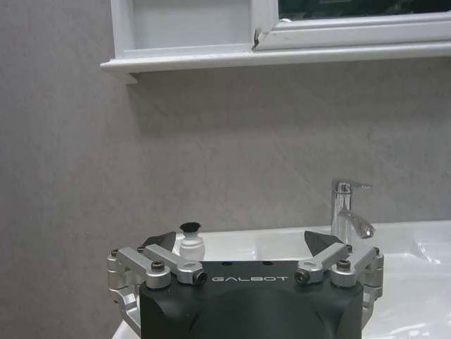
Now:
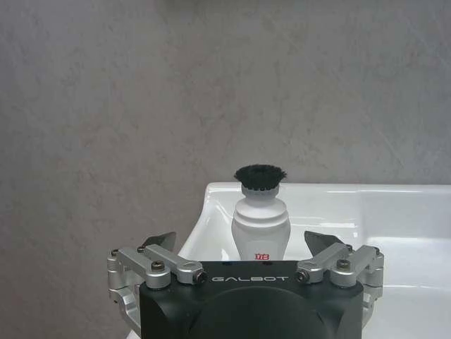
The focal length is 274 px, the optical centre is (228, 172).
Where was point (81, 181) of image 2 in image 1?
[79, 239]
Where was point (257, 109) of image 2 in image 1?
[195, 190]
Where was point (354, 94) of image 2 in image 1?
[246, 181]
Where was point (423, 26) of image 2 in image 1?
[274, 148]
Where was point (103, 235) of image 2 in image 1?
[92, 277]
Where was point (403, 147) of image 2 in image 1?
[275, 208]
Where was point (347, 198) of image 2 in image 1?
[248, 238]
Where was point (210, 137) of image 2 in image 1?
[168, 206]
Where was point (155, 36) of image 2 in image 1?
[135, 150]
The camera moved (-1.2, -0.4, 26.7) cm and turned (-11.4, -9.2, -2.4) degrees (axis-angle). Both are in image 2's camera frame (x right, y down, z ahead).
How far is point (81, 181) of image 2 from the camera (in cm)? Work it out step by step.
Same point in image 1: (79, 239)
Lens distortion: small
Without the rotation = (79, 239) rotated by (11.4, 9.2, 2.4) degrees = (133, 176)
Disparity in x = 133 - 81 = 52 px
Pixels from centre = 133 - 228 = -95 px
Depth = (focal length * move right - pixels from centre * move ahead) / disparity = (274 * (-1.2) - (-95) * 26.7) / 52 = (-328.8 - (-2536.5)) / 52 = 2207.7 / 52 = 42.5 cm
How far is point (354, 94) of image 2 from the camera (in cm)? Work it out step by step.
Same point in image 1: (246, 181)
Lens distortion: small
Without the rotation = (246, 181) rotated by (11.4, 9.2, 2.4) degrees = (292, 127)
Disparity in x = 292 - 354 = -62 px
Pixels from centre = 292 - 228 = 64 px
Depth = (focal length * move right - pixels from centre * move ahead) / disparity = (274 * (-1.2) - 64 * 26.7) / (-62) = (-328.8 - 1708.8) / (-62) = -2037.6 / (-62) = 32.9 cm
